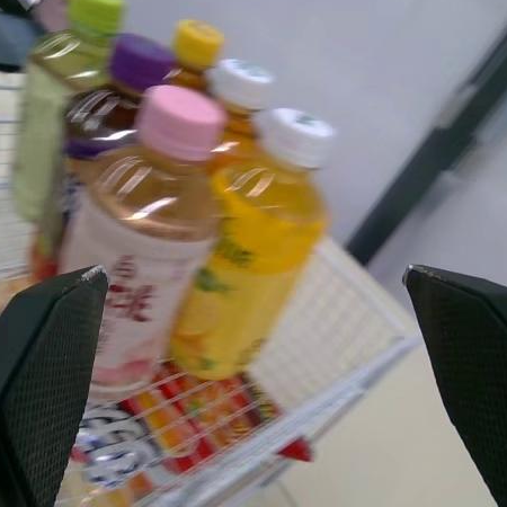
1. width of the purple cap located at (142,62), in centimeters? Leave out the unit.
2.5
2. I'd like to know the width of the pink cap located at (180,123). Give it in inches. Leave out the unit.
1.2
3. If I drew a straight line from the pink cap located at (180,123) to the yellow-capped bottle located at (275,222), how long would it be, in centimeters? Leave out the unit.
8.5
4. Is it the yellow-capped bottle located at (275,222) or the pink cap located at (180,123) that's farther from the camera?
yellow-capped bottle
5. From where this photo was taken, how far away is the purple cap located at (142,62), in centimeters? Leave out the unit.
19.4
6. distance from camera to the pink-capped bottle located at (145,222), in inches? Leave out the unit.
6.5
